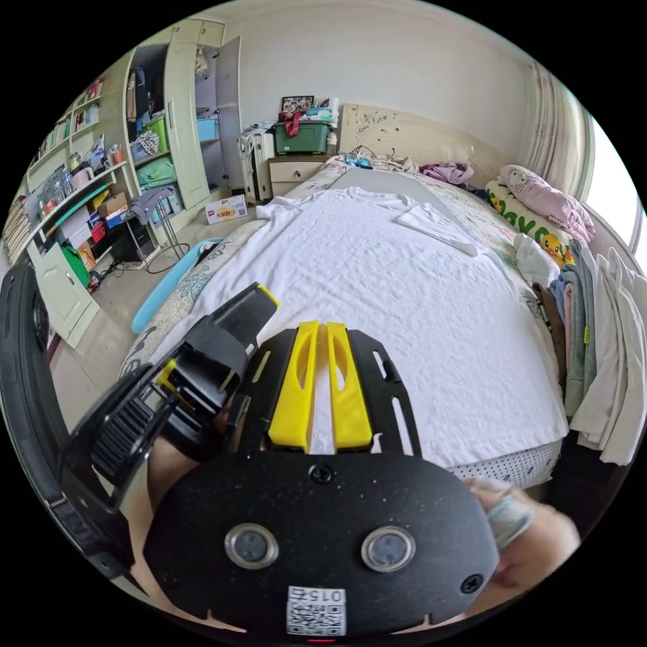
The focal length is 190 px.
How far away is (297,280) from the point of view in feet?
0.774

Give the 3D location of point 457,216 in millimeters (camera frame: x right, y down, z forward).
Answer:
(491, -406, 516)

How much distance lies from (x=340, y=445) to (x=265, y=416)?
0.029m

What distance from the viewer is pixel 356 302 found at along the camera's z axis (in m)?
0.217

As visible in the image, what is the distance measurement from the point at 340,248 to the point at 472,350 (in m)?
0.238

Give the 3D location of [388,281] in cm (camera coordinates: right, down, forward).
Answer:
(8.8, -6.3, 24.3)

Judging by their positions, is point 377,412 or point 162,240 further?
point 162,240

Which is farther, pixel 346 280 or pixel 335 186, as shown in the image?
pixel 335 186

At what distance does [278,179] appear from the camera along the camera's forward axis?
1357 millimetres

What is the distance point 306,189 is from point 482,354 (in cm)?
78.3

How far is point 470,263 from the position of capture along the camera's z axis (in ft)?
0.978

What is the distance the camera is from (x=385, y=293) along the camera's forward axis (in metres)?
0.229

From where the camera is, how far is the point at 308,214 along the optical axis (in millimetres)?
380

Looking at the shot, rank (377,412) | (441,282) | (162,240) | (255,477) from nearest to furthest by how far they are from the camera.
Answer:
(255,477) → (377,412) → (441,282) → (162,240)

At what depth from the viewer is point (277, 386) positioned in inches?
2.99

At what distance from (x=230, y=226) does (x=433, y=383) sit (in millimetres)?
1837

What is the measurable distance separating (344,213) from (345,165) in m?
1.127

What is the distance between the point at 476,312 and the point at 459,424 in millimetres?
168

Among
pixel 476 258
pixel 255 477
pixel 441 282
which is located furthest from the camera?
pixel 476 258

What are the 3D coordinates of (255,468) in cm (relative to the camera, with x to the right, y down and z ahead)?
(-2.0, 4.1, 4.5)

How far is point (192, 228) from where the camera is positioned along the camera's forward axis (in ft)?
4.768

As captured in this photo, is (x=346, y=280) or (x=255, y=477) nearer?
(x=255, y=477)

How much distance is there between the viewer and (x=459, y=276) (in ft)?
0.869
